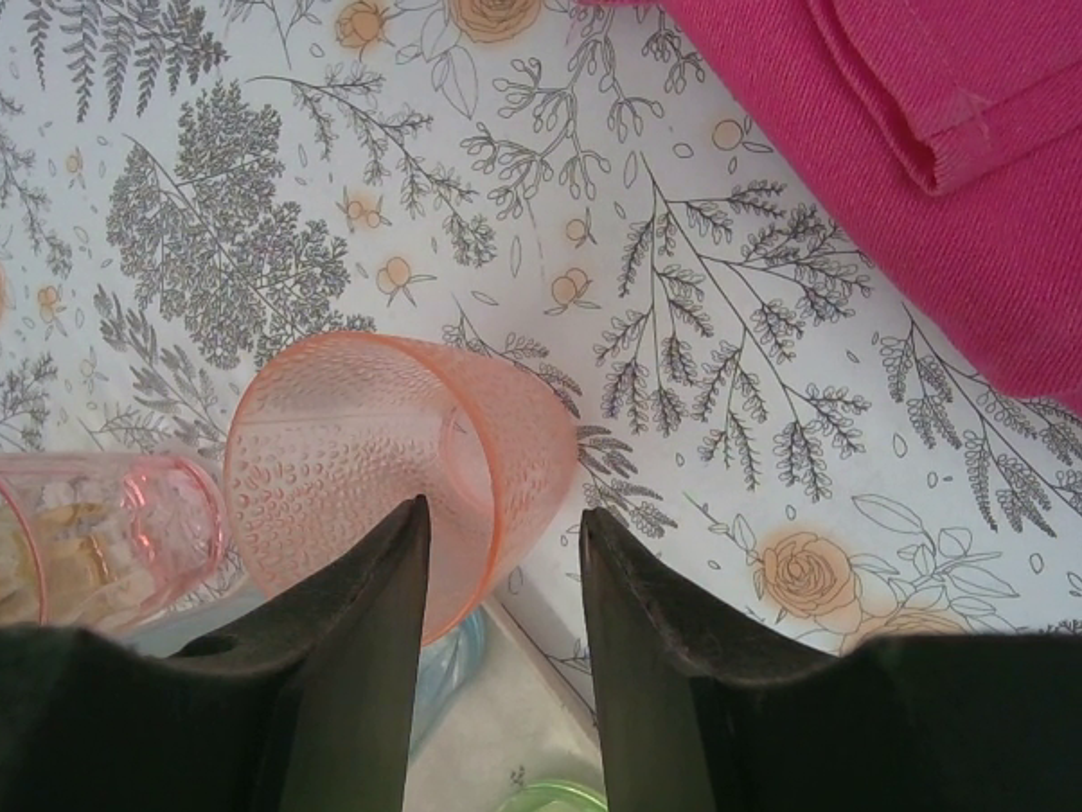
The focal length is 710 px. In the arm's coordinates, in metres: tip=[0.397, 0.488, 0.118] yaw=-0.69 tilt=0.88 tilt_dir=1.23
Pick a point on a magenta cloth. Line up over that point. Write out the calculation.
Magenta cloth: pixel (926, 115)
Where the gripper would land: (514, 514)
Error right in the image ≈ 0.083 m
Error up in the image ≈ 0.092 m
Image right, in the arm's axes = (cos(yaw), sin(yaw)) = (cos(-0.69), sin(-0.69)) = (0.771, -0.637)
Image up, in the arm's axes = (-sin(yaw), cos(yaw)) = (0.637, 0.771)
Move = error right × image right + error up × image up = 0.083 × (0.771, -0.637) + 0.092 × (0.637, 0.771) = (0.123, 0.018) m
Goal = tip + move = (0.397, 0.488) + (0.123, 0.018) = (0.520, 0.506) m
Length of the move = √(0.123² + 0.018²) = 0.124 m
Lined up already (within 0.02 m)? 0.124 ≥ 0.02, so no
